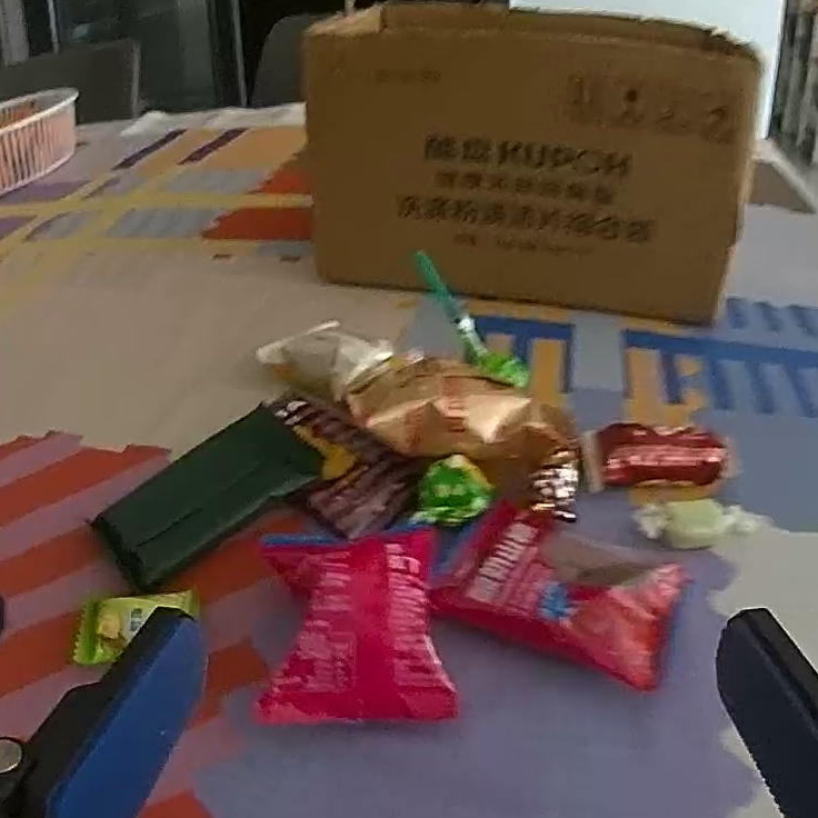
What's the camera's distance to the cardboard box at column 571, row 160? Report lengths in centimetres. 31.5 cm
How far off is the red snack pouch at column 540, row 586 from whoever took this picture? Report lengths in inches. 8.2 in
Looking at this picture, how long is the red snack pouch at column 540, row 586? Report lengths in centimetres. 7.4 cm
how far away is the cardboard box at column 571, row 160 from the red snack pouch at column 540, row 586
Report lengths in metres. 0.209 m
